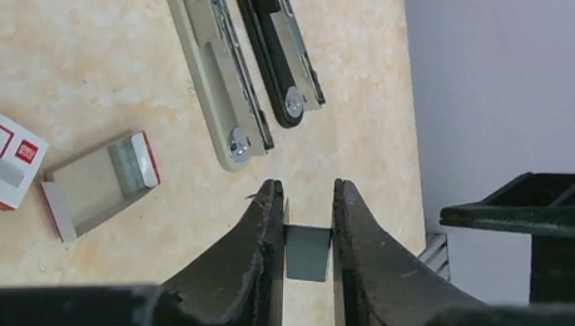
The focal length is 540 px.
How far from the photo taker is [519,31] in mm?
739

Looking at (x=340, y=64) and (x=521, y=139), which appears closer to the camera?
(x=340, y=64)

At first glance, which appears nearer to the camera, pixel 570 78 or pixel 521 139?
pixel 570 78

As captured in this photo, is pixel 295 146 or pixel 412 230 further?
pixel 412 230

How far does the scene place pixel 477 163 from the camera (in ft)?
2.66

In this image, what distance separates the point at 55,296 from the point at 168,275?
1.178 ft

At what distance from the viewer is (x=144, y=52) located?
1.188 feet

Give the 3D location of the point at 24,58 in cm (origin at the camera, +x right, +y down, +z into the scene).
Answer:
(-14.2, -5.7, 29.3)

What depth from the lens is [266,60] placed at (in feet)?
1.52

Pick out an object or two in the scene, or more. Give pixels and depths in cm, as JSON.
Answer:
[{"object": "staples", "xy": [308, 255], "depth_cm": 14.9}]

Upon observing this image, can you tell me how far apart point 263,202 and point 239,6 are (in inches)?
13.66

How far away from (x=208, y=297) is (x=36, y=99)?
26.3cm

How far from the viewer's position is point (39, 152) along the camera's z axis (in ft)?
0.95

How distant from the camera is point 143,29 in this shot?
0.36m

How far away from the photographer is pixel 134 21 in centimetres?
35.5

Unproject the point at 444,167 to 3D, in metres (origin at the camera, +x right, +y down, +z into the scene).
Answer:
(0.246, 0.006, 0.842)

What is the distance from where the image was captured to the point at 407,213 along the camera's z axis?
0.75 metres

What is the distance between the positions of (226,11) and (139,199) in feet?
0.48
